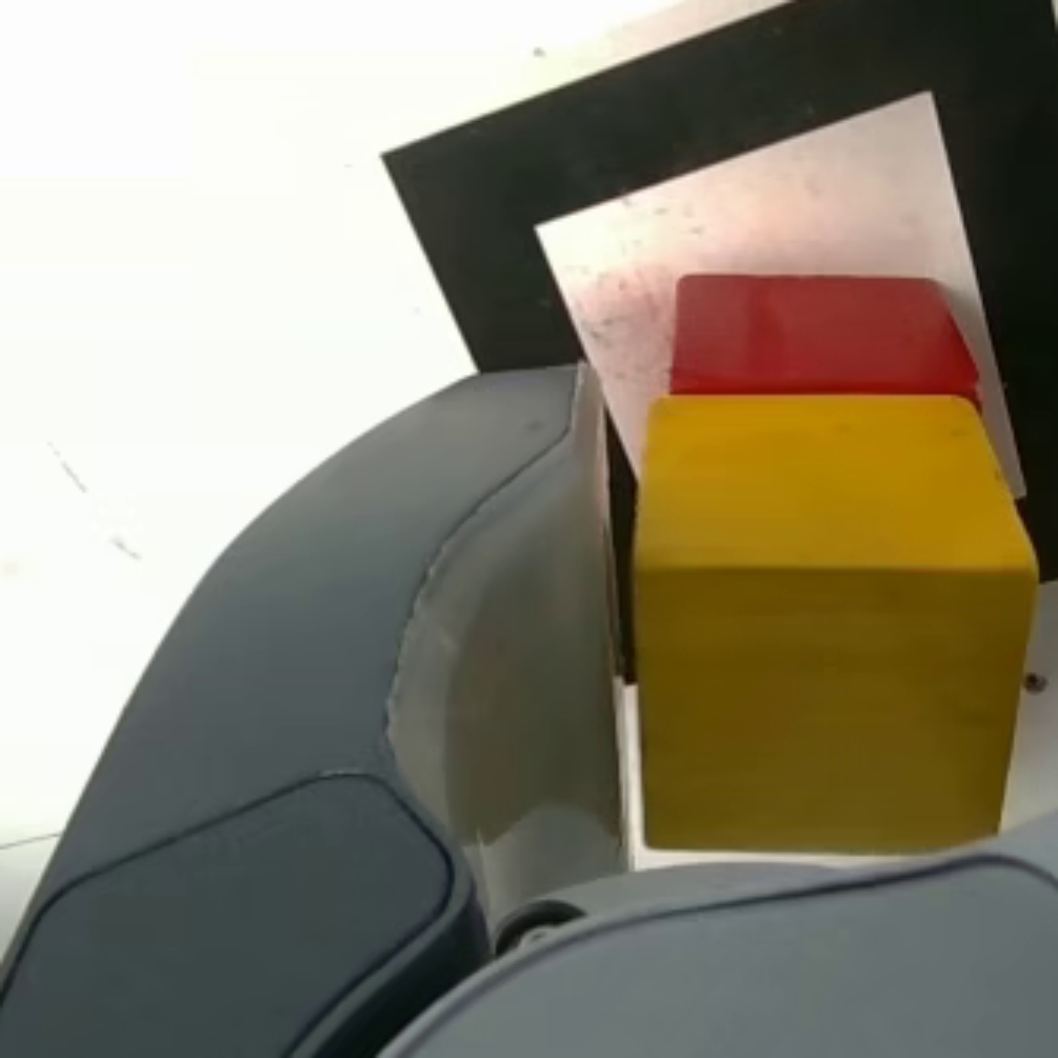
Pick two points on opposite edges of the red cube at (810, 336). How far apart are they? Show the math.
Actual span ≈ 4.0 cm
Edges: (673, 328), (966, 346)
Span in pixels = sqrt((966 - 673)^2 + (346 - 328)^2) = 294 px
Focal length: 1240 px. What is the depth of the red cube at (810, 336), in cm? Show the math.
Depth = focal length * actual span / span in pixels = 1240 * 4.0 / 294 = 16.9 cm
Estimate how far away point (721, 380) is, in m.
0.158
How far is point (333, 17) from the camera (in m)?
0.177
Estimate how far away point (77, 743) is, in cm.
25.3
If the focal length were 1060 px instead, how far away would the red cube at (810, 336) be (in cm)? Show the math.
Depth = focal length * actual span / span in pixels = 1060 * 4.0 / 294 = 14.4 cm
